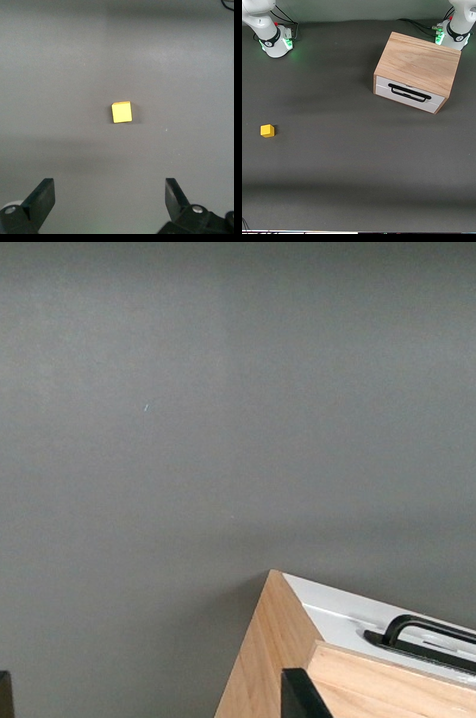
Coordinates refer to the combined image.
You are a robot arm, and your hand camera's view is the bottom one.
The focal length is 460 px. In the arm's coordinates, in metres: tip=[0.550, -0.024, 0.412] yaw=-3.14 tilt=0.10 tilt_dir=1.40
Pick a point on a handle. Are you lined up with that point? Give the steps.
Handle: pixel (462, 634)
Spot straight below the gripper: (175, 511)
Error right in the image ≈ 0.279 m
Error up in the image ≈ -0.100 m
Image right, in the arm's axes = (cos(yaw), sin(yaw)) = (cos(-3.14), sin(-3.14)) = (-1.000, -0.002)
Image up, in the arm's axes = (-sin(yaw), cos(yaw)) = (0.002, -1.000)
Move = error right × image right + error up × image up = 0.279 × (-1.000, -0.002) + (-0.100) × (0.002, -1.000) = (-0.279, 0.099) m
Target = tip + move = (0.550, -0.024) + (-0.279, 0.099) = (0.271, 0.075) m
Length of the move = √((-0.279)² + 0.099²) = 0.296 m
Lined up (within 0.02 m)? 0.296 ≥ 0.02, so no
